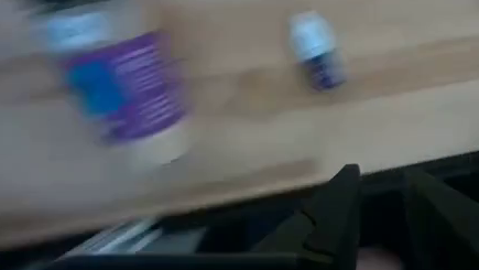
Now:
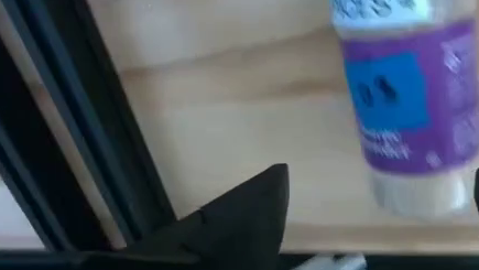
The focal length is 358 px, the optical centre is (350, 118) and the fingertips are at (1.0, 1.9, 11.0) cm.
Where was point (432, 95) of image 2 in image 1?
[120, 87]
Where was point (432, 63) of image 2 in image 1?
[111, 67]
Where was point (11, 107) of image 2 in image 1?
out of view
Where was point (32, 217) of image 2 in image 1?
out of view
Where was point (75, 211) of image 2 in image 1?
out of view
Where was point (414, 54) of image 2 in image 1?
[99, 62]
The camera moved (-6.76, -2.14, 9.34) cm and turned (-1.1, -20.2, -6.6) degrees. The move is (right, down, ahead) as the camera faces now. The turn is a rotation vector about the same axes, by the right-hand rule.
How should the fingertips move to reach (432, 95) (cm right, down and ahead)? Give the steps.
Match in image 1: (120, 87)
Lens distortion: small
With the camera's turn undone = (120, 87) rotated by (1.1, 20.2, 6.6) degrees = (275, 69)
Disparity in x = 275 − 432 = -157 px
Pixels from centre = 275 − 350 = -75 px
Depth = (focal length × move right − pixels from centre × move ahead) / disparity = (358 × (-6.76) − (-75) × 9.34) / (-157) = (-2420.08 − (-700.5)) / (-157) = -1719.58 / (-157) = 11.0 cm
Right of the camera = (x − centre x) × depth / focal length = (432 − 350) × 11.0 / 358 = 2.5 cm
Down from the camera = (y − centre y) × depth / focal length = (95 − 118) × 11.0 / 358 = -0.7 cm
Offset = (right, down, depth) − fingertips = (2.5, -0.7, 11.0) − (1.0, 1.9, 11.0) = (1.5, -2.6, 0.0) cm
Between the fingers? no
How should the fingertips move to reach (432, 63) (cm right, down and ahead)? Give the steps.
Match in image 1: (111, 67)
Lens distortion: small
With the camera's turn undone = (111, 67) rotated by (1.1, 20.2, 6.6) degrees = (270, 51)
Disparity in x = 270 − 432 = -162 px
Pixels from centre = 270 − 350 = -80 px
Depth = (focal length × move right − pixels from centre × move ahead) / disparity = (358 × (-6.76) − (-80) × 9.34) / (-162) = (-2420.08 − (-747.2)) / (-162) = -1672.88 / (-162) = 10.3 cm
Right of the camera = (x − centre x) × depth / focal length = (432 − 350) × 10.3 / 358 = 2.4 cm
Down from the camera = (y − centre y) × depth / focal length = (63 − 118) × 10.3 / 358 = -1.6 cm
Offset = (right, down, depth) − fingertips = (2.4, -1.6, 10.3) − (1.0, 1.9, 11.0) = (1.4, -3.5, -0.7) cm
Between the fingers? no
